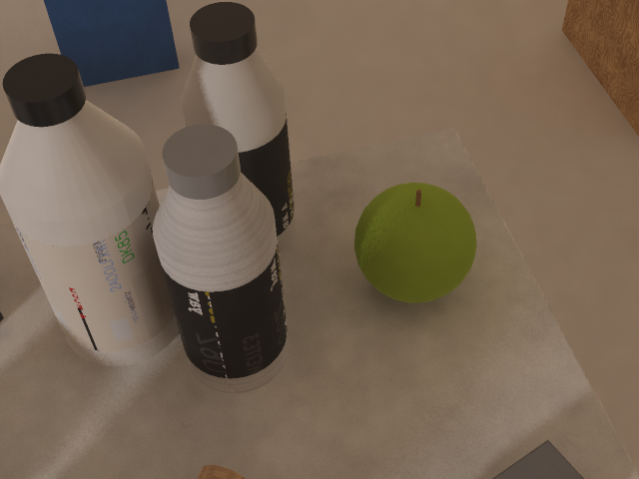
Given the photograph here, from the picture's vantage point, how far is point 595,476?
0.415 meters

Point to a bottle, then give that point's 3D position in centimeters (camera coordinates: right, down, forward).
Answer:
(221,262), at (-4.1, 1.0, 37.0)

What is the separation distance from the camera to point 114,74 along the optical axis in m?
1.820

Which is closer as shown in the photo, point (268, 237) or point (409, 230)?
point (268, 237)

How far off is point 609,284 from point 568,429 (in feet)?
3.590

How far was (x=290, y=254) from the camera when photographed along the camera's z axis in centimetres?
50.6

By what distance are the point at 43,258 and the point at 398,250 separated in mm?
169

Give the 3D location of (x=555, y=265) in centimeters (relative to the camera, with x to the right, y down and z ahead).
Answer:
(39.7, 4.4, 149.3)

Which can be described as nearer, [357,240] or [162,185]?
[357,240]

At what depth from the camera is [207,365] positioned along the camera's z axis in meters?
0.433

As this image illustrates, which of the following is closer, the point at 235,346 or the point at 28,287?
the point at 235,346

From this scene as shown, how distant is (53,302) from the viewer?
43.3cm

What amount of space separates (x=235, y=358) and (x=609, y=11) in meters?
1.470

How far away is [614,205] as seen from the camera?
5.169 feet

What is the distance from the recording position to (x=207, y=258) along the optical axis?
36.9 cm

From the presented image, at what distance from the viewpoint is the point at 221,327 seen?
1.324 ft

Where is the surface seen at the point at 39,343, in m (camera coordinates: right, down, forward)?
(-0.149, 0.055, 0.473)

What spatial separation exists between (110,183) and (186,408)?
0.428 ft
